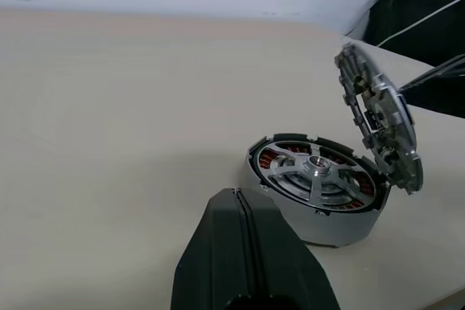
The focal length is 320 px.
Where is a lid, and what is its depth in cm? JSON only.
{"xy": [384, 121], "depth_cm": 15.2}
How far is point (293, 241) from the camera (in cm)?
6.9
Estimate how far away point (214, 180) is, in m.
0.231
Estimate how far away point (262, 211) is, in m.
0.076
